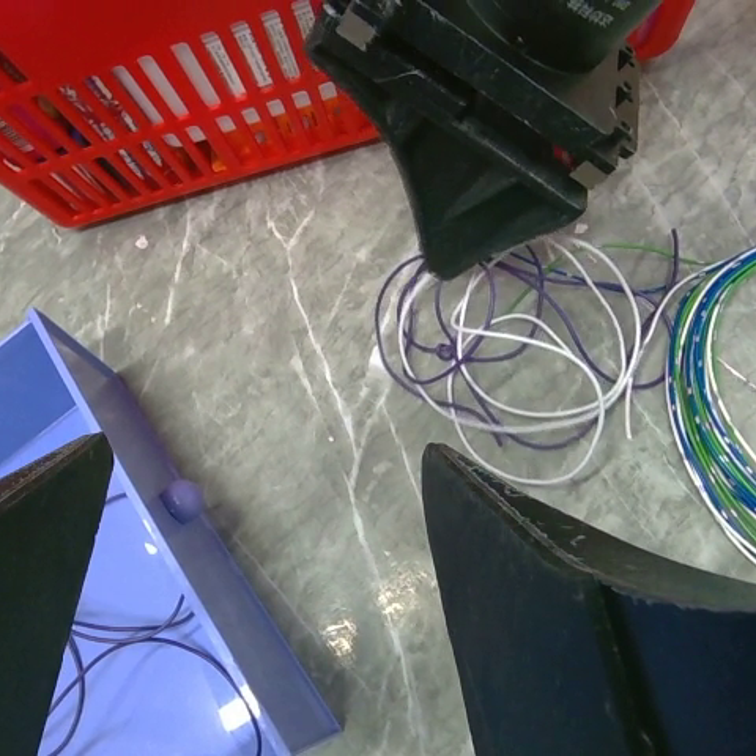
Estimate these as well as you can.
Operator: Going by the picture, should the red lattice basket at (x=101, y=126) be shifted right or left to make it less off-centre?
Robot: right
Operator: If I push the red lattice basket at (x=101, y=126) from its left side, will it move away from the centre or toward the centre of the photo?
Robot: toward the centre
